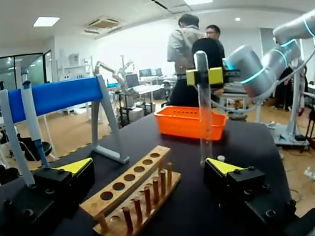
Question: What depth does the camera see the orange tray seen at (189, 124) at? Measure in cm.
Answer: 57.7 centimetres

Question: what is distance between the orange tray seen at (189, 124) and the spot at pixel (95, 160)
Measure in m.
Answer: 0.364 metres

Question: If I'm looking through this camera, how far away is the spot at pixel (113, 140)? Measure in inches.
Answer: 23.9 inches

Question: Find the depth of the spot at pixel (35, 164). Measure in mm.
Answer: 1561 millimetres

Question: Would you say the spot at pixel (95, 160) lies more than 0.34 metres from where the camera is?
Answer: yes

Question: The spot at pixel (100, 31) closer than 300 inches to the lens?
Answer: yes

